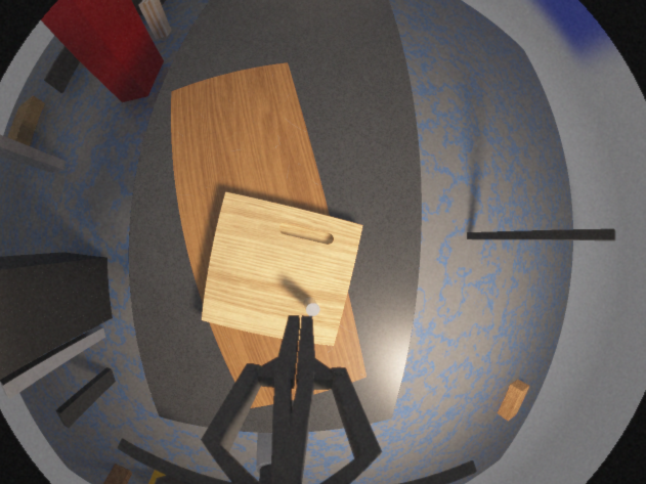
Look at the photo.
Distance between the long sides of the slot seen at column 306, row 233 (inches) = 0.7
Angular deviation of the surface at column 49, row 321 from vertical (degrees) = 0
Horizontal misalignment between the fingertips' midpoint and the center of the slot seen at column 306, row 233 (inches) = 2.6
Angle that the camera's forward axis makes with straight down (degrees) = 11
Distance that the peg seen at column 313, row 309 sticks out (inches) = 1.3
